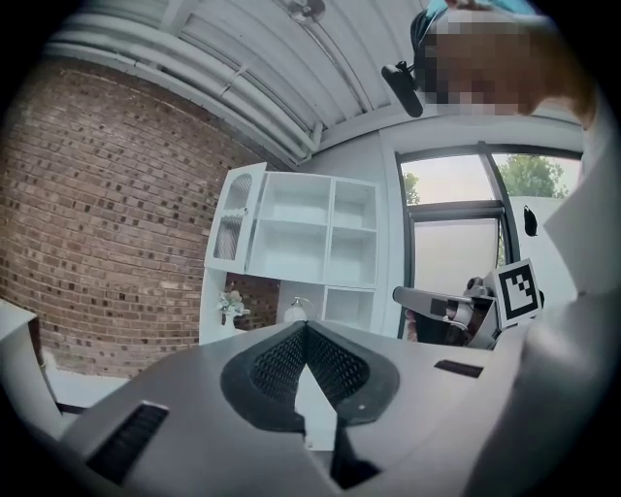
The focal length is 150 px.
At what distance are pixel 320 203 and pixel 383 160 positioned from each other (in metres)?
0.700

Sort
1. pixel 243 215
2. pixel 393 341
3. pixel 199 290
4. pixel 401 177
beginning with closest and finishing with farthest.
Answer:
pixel 393 341, pixel 243 215, pixel 199 290, pixel 401 177

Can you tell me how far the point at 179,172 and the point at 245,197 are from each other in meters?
0.587

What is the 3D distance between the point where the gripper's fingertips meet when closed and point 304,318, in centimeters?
75.2

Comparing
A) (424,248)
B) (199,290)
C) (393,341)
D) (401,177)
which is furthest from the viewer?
(401,177)

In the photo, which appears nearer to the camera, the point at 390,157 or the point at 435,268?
the point at 435,268

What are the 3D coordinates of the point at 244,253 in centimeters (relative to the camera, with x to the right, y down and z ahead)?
(-34.0, 3.4, 72.5)

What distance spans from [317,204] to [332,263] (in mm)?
447

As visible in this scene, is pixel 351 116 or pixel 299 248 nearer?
pixel 299 248

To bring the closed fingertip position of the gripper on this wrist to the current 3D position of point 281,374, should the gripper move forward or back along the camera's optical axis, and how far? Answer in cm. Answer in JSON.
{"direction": "back", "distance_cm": 3.9}

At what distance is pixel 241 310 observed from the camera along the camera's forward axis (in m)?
0.875

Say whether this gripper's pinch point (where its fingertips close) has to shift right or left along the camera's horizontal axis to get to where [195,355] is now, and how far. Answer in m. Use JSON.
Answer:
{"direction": "left", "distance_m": 0.064}

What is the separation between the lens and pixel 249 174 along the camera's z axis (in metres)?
0.820

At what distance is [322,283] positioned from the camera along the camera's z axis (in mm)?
738

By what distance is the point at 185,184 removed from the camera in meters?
0.818

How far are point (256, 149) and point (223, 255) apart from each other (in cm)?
115.5

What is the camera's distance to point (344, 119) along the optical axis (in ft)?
4.218

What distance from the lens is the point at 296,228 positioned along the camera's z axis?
2.965 feet

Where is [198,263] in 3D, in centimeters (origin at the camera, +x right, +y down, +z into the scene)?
(-79.8, 11.7, 90.7)

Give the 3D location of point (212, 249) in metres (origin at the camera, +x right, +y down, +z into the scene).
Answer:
(-0.551, 0.015, 0.752)

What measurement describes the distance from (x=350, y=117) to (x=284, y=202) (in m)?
1.225

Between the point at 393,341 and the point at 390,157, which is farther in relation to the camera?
the point at 390,157

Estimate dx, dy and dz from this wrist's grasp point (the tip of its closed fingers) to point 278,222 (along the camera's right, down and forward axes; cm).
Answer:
(-18.4, -19.6, 72.0)

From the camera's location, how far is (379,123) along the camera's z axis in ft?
3.487

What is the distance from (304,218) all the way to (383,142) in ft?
3.483

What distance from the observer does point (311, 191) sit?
3.330ft

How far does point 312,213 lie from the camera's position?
105.6 centimetres
